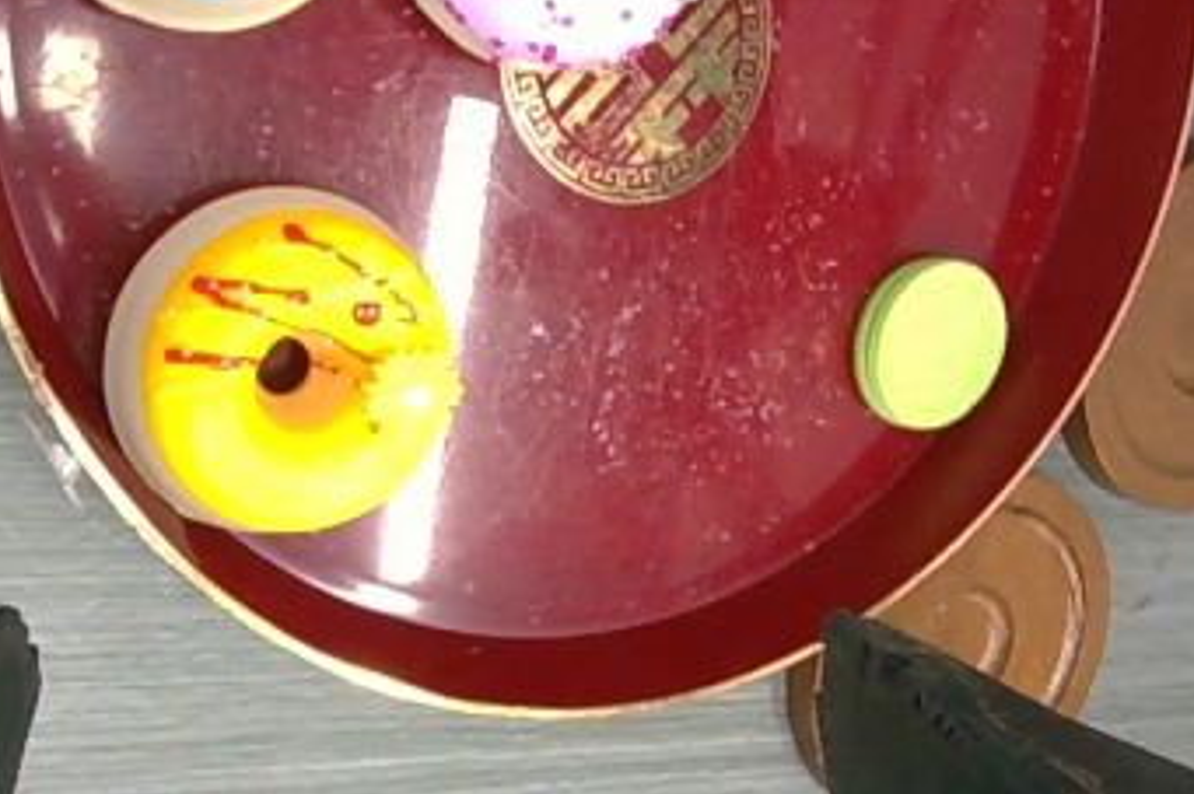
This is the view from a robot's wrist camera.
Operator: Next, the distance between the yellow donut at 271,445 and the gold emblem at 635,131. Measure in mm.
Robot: 113 millimeters.
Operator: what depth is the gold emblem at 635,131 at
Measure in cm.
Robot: 30.8 centimeters.
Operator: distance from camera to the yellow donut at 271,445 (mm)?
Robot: 263 millimeters.
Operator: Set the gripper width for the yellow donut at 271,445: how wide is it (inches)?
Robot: 2.6 inches.
